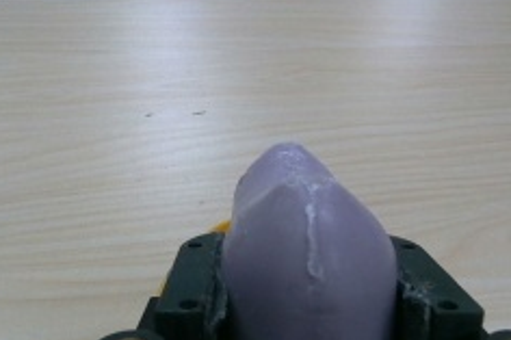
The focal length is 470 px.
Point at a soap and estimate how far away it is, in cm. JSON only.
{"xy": [308, 258], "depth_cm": 7.2}
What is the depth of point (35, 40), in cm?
37.6
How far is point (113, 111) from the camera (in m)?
0.315
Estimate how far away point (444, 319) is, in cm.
7.1
